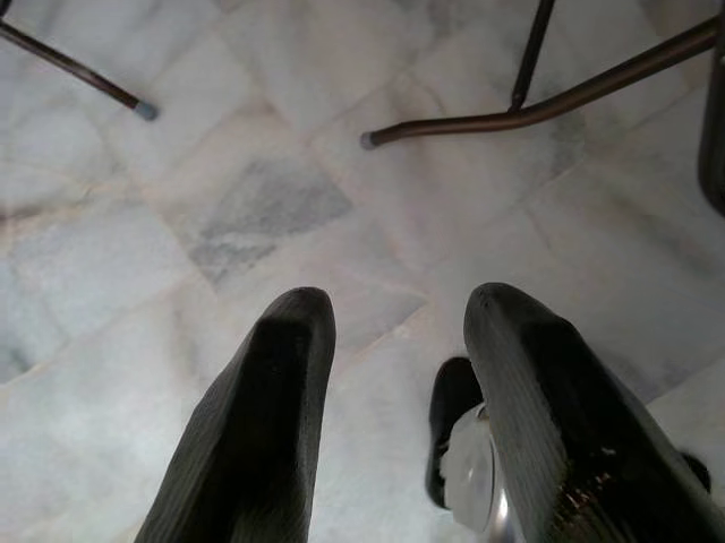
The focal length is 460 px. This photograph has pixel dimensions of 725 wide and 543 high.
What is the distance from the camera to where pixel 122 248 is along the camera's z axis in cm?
69.6

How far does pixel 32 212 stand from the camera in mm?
728

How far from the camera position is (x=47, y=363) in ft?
2.225

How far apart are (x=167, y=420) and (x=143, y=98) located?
1.665 feet

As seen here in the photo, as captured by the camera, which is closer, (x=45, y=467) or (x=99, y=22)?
(x=45, y=467)

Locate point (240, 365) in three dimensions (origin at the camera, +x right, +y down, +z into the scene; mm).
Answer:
(-18, 14, 67)

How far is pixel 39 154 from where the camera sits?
0.753 metres

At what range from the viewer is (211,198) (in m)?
0.694

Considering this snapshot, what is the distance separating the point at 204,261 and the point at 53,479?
1.224 ft

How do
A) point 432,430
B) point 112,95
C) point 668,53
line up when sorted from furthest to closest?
point 112,95, point 432,430, point 668,53

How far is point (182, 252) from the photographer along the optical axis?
0.684 metres

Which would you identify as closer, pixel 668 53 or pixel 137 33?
pixel 668 53

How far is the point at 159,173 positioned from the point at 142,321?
22.9 cm

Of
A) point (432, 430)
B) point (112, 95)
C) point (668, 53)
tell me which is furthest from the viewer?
point (112, 95)

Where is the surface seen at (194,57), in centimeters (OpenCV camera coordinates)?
(-28.5, -34.8, 75.2)

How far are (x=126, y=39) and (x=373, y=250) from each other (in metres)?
0.576

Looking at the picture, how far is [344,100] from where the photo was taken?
70.2cm

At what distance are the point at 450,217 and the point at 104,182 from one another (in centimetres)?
53.8

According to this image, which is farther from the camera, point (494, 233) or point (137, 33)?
point (137, 33)

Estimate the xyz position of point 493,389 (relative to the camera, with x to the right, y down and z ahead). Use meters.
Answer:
(0.023, 0.022, 0.085)

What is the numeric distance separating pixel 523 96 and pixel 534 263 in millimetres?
221

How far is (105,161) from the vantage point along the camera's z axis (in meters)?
0.729

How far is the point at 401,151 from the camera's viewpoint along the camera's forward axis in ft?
2.223
